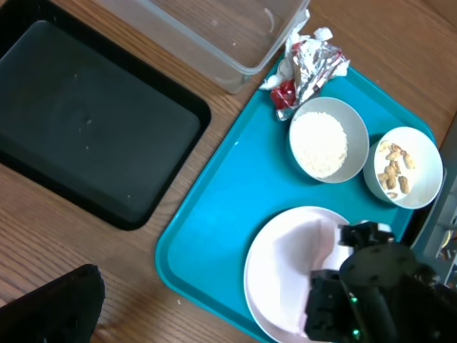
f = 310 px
To line up with the gripper, should the white plate seen at <292, 241> travel right or left across the picture?
Answer:
Left.
What should the robot do to move the white plate seen at <292, 241> to where the teal tray seen at <252, 185> is? Give the distances along the camera's left/right, up/down and forward/back. (in mm)
Answer:
55 mm left, 78 mm up, 4 mm forward.
